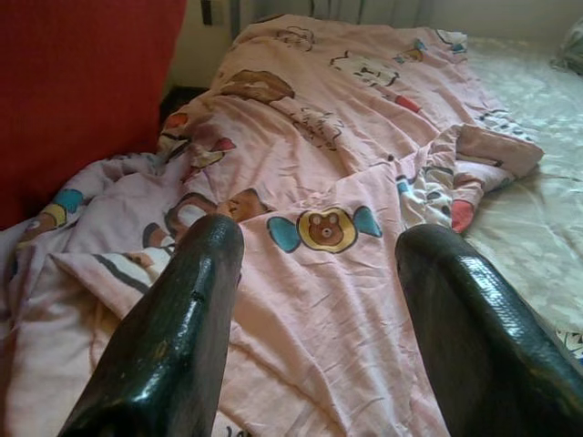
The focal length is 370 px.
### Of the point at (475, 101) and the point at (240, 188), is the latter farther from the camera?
Nope.

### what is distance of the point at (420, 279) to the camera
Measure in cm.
Roughly 9.0 centimeters.

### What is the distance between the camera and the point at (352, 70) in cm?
Roughly 97.6 centimeters.

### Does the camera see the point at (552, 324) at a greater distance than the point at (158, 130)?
Nope.

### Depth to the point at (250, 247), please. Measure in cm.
Roughly 44.1 centimeters.

